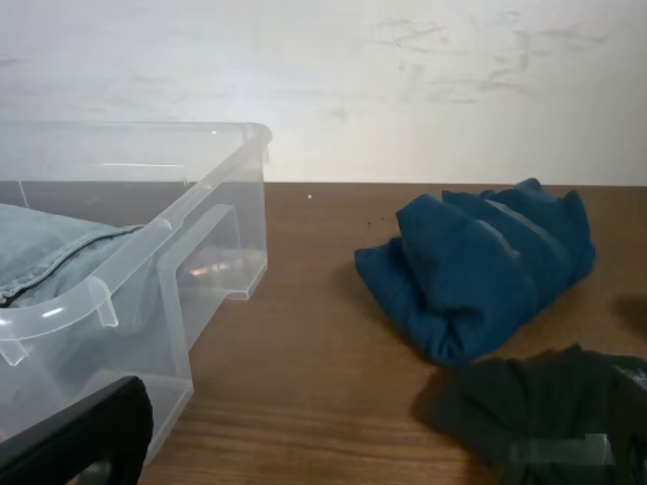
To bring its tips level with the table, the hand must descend 17cm.
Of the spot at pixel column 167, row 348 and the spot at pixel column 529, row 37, the spot at pixel column 167, row 348 is lower.
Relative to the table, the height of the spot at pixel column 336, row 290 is 0cm.
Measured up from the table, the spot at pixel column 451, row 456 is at 0cm.
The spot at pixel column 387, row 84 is 13cm above the table.
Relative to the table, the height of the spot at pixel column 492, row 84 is 13cm.
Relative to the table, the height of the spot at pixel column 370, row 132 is 7cm.
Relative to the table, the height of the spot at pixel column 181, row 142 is 12cm.
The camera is 24cm above the table.
